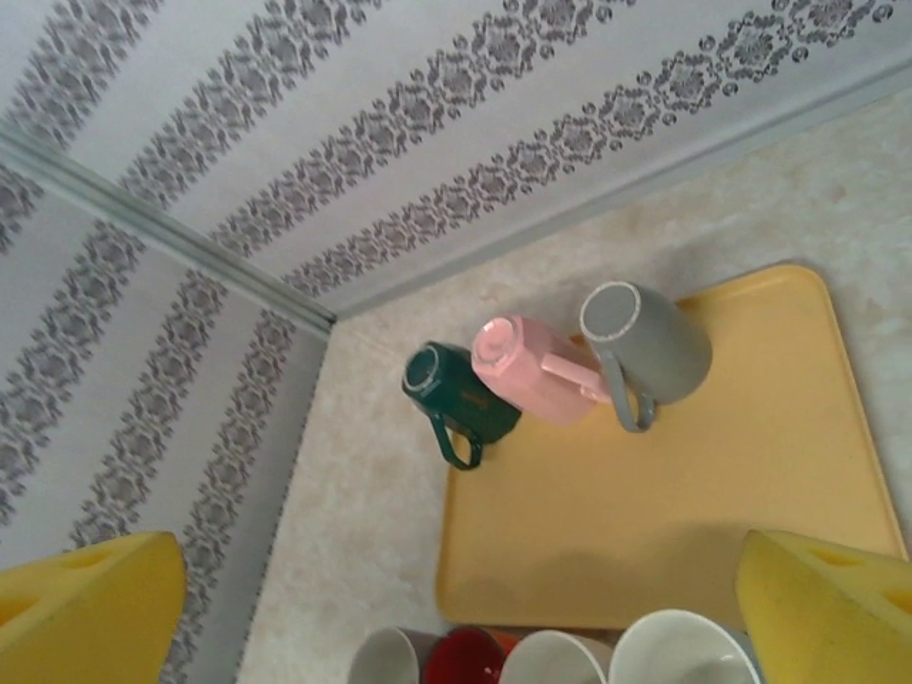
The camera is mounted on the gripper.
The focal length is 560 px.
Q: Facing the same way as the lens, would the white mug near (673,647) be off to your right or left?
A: Right
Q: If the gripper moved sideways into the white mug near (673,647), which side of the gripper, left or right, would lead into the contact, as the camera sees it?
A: Right
